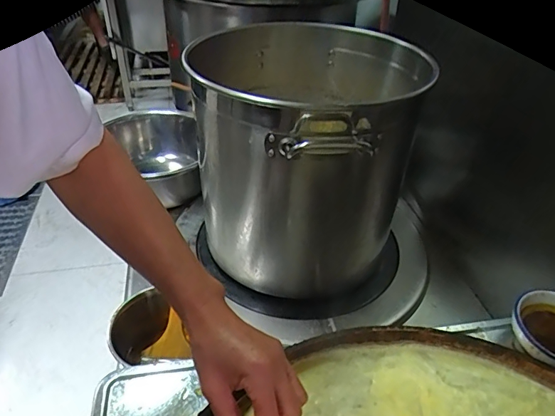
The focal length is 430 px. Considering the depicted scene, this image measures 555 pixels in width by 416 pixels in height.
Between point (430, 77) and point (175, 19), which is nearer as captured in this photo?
point (430, 77)

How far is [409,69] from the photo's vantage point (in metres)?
0.743

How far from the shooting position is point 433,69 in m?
0.668

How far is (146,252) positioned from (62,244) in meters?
1.587

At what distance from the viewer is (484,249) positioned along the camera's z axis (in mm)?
977

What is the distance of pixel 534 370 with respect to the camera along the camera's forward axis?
1.578 ft

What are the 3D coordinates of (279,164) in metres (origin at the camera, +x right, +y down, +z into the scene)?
(0.004, -0.069, 0.684)

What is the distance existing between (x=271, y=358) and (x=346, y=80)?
651 millimetres

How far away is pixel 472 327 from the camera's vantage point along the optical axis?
60.2 cm

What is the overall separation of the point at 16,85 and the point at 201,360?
0.244 m

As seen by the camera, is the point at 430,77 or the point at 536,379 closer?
the point at 536,379

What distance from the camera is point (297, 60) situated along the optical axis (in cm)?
95.1

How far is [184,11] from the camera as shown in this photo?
49.96 inches

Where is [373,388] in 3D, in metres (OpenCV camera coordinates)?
(0.105, 0.197, 0.470)

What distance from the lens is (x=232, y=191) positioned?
72.7 cm

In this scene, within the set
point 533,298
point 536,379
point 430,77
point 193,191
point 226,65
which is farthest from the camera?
point 193,191

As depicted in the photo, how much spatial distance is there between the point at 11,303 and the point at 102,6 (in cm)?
176.2

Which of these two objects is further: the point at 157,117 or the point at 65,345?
the point at 65,345

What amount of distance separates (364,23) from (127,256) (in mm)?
1150

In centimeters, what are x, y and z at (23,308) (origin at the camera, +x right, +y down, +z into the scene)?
(-86.2, 33.9, 146.1)

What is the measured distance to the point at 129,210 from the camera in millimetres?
380

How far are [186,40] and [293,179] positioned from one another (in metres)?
0.812

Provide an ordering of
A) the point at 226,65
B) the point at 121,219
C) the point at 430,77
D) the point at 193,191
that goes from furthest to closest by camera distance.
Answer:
the point at 193,191, the point at 226,65, the point at 430,77, the point at 121,219
